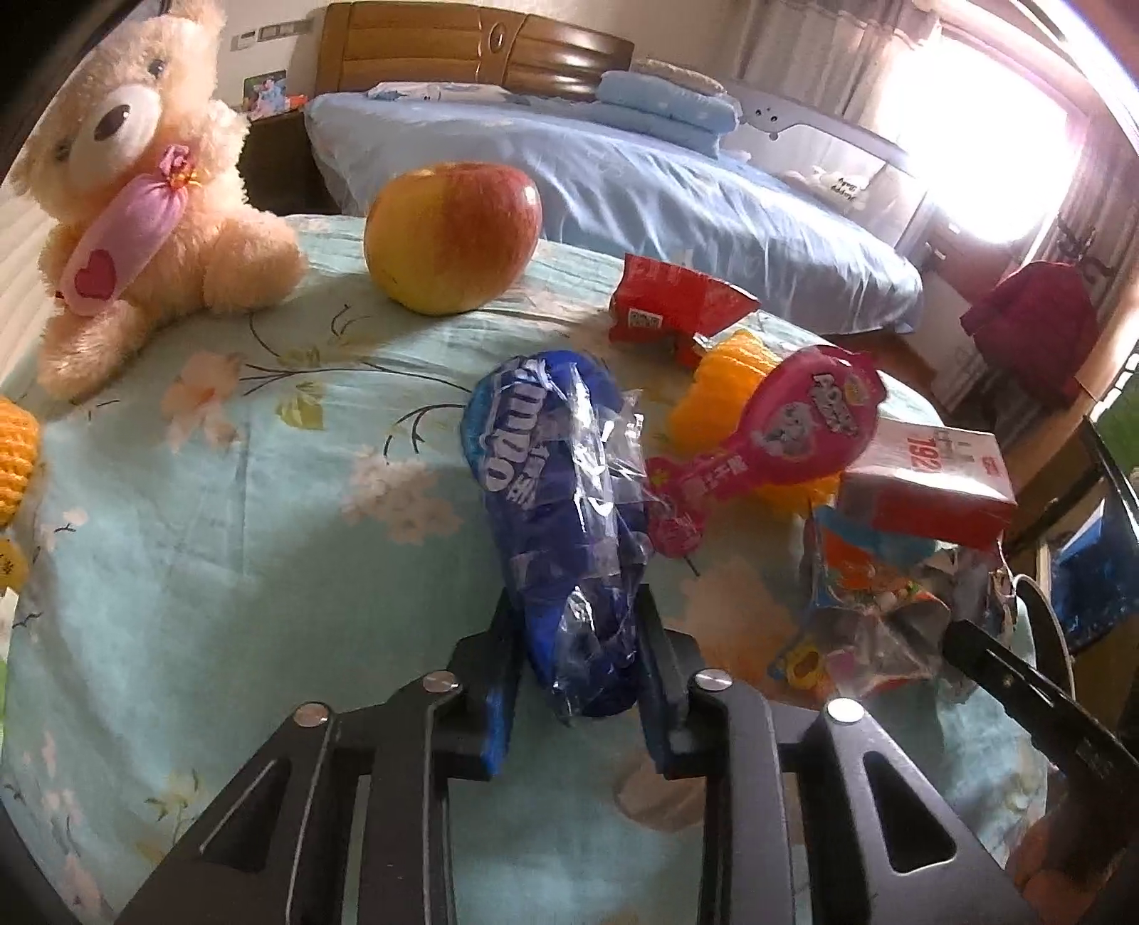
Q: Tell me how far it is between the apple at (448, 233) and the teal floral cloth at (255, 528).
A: 143 mm.
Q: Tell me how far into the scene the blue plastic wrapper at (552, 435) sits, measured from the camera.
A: 107 mm.
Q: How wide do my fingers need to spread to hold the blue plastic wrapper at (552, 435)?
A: 36 mm.
